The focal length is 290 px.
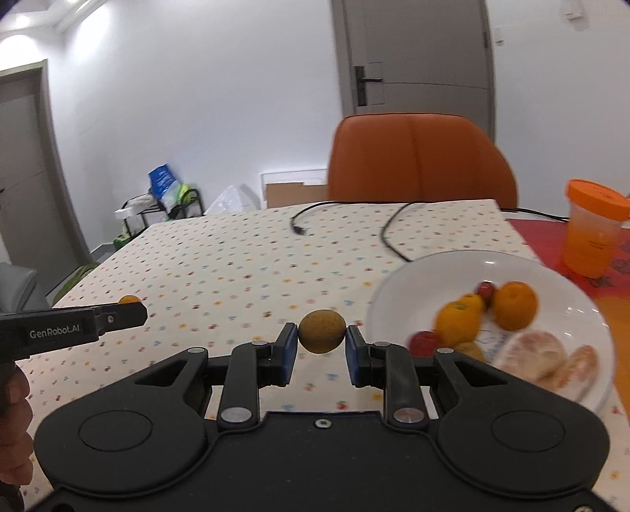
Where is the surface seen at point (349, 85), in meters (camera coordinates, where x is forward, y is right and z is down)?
(1.403, 0.142, -0.955)

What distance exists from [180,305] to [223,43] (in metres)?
1.76

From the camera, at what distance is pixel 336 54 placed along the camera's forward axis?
131.9 centimetres

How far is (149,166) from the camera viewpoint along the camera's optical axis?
1.81 m

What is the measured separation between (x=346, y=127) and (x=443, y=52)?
1.23 metres

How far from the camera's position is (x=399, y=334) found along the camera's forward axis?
21.5 cm

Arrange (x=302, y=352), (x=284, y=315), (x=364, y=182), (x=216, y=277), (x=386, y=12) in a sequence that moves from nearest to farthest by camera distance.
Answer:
(x=302, y=352) < (x=284, y=315) < (x=216, y=277) < (x=364, y=182) < (x=386, y=12)

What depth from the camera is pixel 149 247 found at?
46.4cm

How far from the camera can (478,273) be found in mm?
260

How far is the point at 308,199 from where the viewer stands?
1.70 metres

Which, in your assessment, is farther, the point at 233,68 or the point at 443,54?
the point at 233,68

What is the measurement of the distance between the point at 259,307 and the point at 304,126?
4.960ft

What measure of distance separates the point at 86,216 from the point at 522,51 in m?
3.40

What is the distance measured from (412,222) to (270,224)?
22.7cm

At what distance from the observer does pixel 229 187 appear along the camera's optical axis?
1.65 meters

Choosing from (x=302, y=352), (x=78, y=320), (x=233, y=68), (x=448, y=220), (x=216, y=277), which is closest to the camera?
(x=78, y=320)

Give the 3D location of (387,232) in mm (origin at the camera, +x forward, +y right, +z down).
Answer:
(409, 90, -38)

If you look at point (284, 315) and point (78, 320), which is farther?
point (284, 315)

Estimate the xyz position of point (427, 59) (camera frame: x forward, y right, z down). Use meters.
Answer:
(1.251, 0.561, -1.089)

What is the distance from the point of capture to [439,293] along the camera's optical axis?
25.6 centimetres

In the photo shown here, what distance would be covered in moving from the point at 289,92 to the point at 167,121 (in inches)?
34.64

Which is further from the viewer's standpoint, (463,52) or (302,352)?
(463,52)

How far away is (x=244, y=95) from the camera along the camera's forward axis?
1507mm
